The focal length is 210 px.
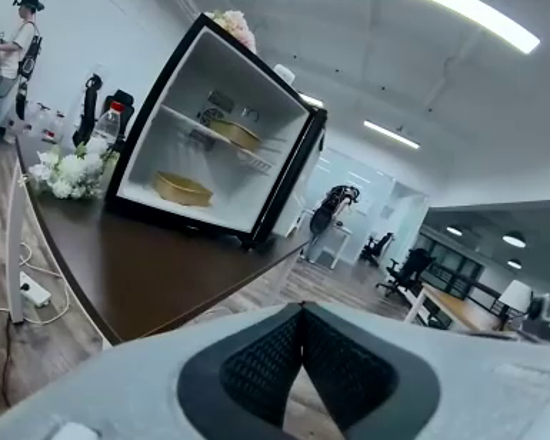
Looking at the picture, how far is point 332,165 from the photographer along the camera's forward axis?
5.027 meters

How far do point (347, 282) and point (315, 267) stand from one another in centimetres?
63.1

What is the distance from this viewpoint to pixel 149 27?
8.260 ft

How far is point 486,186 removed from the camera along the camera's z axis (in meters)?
3.077

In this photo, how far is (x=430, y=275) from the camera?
4185mm

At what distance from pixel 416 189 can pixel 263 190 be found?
5.292m

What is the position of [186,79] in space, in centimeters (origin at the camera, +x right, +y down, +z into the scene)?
(-28.5, -42.3, 56.9)

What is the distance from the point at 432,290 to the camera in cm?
165.6

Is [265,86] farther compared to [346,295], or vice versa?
[346,295]

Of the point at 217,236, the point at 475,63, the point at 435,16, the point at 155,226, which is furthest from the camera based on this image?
the point at 475,63

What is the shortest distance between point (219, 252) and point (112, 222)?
0.263 metres

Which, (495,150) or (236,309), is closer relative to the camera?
(236,309)

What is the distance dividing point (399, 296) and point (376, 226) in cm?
197.9

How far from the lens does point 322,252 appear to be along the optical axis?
4.078m

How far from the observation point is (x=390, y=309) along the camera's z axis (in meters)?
3.071

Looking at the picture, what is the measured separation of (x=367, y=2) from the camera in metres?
1.960

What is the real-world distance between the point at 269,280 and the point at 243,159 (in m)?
1.771

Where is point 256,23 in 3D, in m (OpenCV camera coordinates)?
(-0.512, -4.003, 3.422)

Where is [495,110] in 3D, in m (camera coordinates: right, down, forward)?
(3.759, -1.819, 2.290)

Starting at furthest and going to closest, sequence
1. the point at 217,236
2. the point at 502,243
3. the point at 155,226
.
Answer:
the point at 502,243 → the point at 217,236 → the point at 155,226

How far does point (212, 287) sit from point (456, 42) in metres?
3.869

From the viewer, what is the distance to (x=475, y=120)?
2810 mm

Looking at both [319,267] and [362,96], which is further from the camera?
[362,96]
